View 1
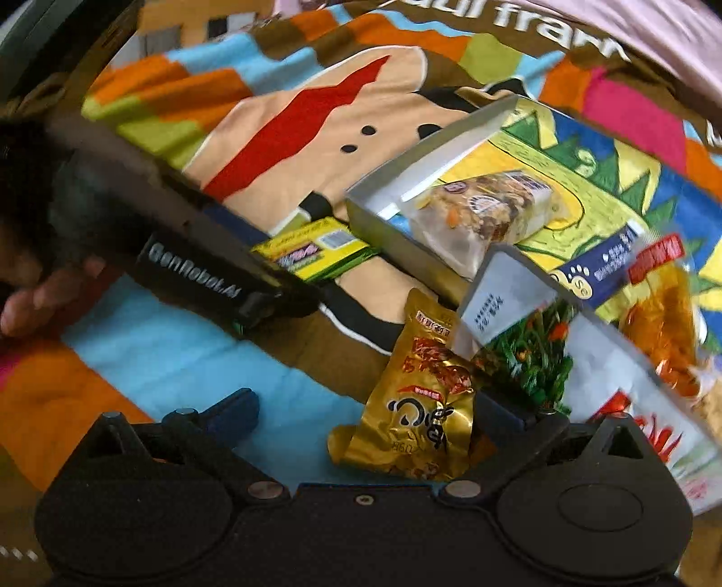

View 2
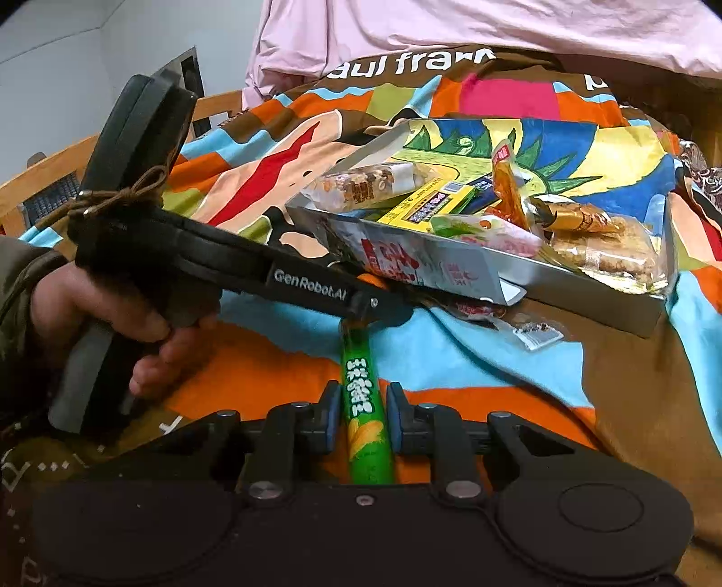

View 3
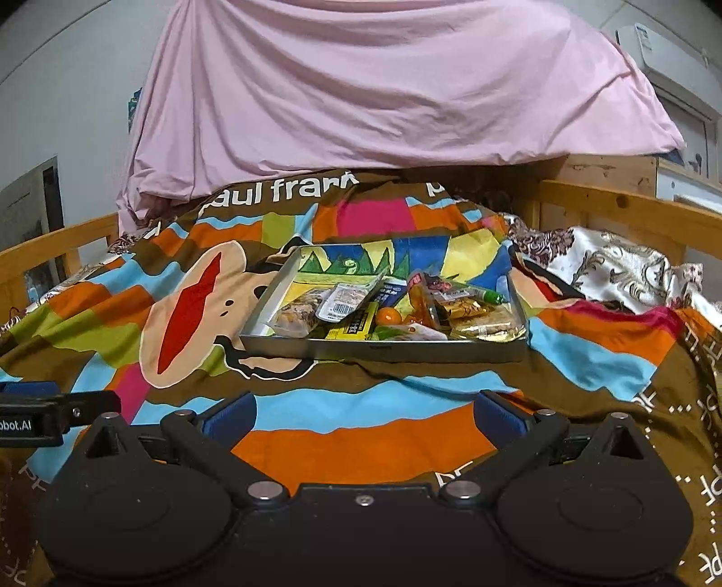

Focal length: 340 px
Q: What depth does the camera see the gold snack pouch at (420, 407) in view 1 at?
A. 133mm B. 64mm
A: A
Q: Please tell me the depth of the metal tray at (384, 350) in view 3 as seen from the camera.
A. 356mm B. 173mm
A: A
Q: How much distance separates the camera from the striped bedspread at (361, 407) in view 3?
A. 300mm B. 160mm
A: A
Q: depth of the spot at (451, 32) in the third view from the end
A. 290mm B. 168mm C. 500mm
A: A
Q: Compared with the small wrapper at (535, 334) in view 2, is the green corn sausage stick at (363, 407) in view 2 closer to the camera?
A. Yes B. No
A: A
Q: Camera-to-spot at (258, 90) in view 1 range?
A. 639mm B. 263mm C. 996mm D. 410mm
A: B
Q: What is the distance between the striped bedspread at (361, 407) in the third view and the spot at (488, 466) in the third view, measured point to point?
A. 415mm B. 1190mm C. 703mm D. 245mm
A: D
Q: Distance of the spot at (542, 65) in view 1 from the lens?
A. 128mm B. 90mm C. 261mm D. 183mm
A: C
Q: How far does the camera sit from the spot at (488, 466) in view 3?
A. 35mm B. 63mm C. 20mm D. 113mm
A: B
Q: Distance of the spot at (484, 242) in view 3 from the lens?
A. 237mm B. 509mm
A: B
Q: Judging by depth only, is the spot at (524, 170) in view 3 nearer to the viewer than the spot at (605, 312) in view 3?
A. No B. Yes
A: A
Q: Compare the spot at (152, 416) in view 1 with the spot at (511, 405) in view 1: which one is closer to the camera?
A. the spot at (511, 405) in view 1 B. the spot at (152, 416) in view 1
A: A
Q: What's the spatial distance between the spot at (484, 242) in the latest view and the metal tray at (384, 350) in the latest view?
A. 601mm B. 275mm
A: B
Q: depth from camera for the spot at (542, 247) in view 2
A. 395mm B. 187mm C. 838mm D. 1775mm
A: B
